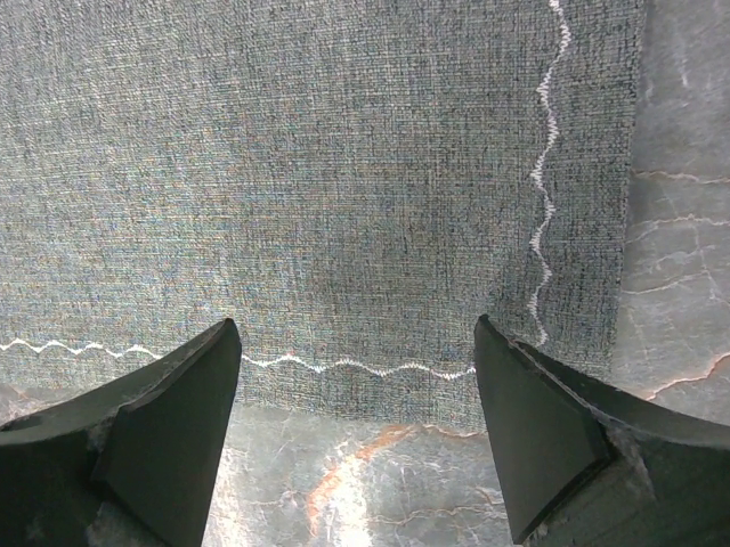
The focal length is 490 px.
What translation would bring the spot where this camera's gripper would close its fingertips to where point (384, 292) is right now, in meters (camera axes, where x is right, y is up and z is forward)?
(0.009, 0.011, 0.018)

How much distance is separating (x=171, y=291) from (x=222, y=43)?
0.094 metres

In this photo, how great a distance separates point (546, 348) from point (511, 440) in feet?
0.175

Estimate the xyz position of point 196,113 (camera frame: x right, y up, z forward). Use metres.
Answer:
(-0.057, 0.054, 0.166)

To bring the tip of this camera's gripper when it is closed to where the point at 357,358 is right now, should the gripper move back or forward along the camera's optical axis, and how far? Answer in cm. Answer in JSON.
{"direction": "forward", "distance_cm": 3.0}

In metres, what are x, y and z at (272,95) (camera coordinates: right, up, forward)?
(-0.030, 0.057, 0.157)

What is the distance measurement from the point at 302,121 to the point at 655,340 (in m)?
0.128

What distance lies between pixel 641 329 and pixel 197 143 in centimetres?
15.6

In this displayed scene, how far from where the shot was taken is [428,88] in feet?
0.470

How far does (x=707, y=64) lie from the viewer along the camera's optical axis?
0.123 metres

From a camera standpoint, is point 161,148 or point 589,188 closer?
point 589,188

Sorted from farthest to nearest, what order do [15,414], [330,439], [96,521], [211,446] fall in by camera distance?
[15,414] → [330,439] → [211,446] → [96,521]

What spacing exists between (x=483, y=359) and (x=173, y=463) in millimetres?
85

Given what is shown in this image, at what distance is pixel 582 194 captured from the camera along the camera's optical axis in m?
0.141

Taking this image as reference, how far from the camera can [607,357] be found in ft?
0.505

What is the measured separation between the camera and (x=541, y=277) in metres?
0.152

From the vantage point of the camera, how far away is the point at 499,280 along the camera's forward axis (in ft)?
0.512

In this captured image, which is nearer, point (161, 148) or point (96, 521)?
point (96, 521)

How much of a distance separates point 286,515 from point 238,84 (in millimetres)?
178

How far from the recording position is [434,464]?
0.185m

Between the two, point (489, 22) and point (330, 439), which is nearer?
point (489, 22)

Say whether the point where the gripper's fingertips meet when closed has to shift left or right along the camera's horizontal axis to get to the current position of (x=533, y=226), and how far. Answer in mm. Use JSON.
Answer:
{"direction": "right", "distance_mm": 53}

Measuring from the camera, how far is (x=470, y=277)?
158 mm

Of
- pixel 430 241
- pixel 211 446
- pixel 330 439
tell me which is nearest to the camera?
pixel 211 446

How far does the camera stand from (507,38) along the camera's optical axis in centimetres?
13.4

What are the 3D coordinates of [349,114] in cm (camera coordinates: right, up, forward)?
(-0.5, 4.9, 15.2)

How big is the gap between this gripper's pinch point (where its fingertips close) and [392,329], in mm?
26
